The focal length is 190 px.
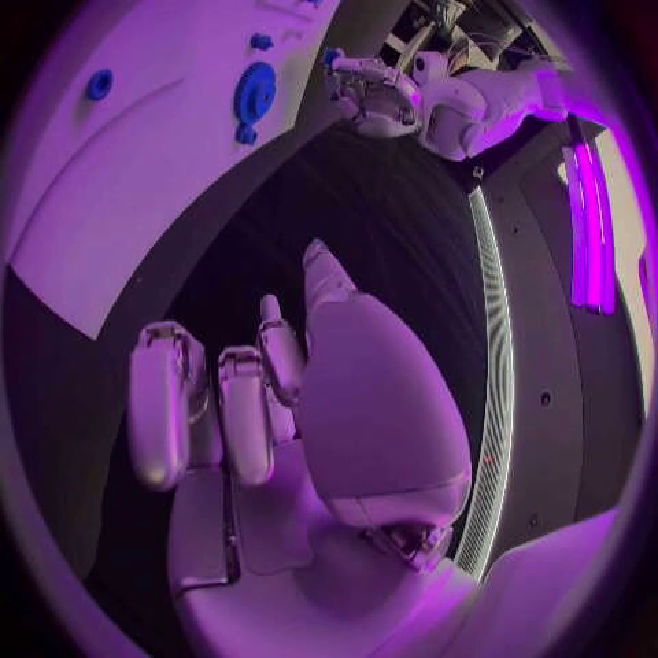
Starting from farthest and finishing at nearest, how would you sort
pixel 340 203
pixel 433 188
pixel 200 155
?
pixel 433 188
pixel 340 203
pixel 200 155

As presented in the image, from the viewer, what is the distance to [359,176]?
0.934m

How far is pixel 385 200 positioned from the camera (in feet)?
3.171

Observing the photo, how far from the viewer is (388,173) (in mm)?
1085

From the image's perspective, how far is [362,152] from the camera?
1.033 meters

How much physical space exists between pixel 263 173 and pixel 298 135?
0.391 ft

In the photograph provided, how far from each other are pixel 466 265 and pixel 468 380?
0.826 metres

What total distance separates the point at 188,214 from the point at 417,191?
1.565m

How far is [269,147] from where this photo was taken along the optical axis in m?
0.256

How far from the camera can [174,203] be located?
132mm

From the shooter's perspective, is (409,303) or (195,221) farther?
(409,303)

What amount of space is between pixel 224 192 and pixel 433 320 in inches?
38.81

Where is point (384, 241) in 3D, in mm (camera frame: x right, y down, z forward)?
(305, -357, 862)

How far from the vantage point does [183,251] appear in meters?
0.194

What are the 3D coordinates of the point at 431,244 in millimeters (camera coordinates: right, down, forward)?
(707, -452, 1048)

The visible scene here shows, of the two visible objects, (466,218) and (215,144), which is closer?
(215,144)

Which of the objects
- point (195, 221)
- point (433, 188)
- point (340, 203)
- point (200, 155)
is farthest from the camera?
point (433, 188)

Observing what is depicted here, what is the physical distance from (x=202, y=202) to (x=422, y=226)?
1.278m

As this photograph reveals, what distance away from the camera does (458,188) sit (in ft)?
6.009

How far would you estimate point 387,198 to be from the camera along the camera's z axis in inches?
38.63

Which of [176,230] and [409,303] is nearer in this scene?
[176,230]

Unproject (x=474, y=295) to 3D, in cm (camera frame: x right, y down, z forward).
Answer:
(120.5, -22.1, 116.9)

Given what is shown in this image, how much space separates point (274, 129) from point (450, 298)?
1.162 m
